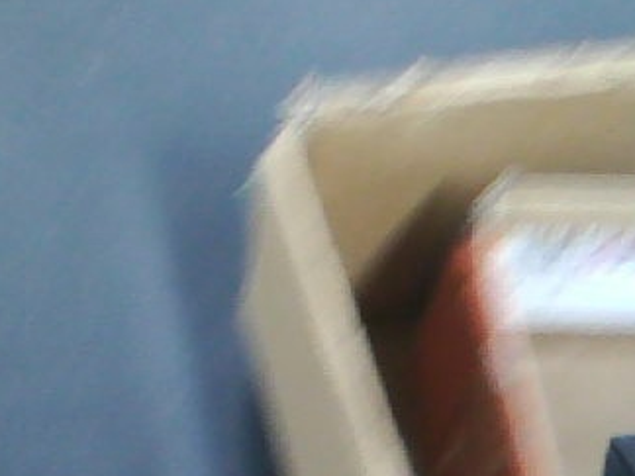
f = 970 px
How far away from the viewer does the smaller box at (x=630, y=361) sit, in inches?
18.7 inches
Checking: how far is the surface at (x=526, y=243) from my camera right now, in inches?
14.8 inches
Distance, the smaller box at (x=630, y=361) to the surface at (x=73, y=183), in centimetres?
29.9 centimetres
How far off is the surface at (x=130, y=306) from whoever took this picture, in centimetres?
48.9 centimetres
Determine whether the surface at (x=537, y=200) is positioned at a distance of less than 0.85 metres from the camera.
yes
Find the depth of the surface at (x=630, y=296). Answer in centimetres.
41.8 centimetres
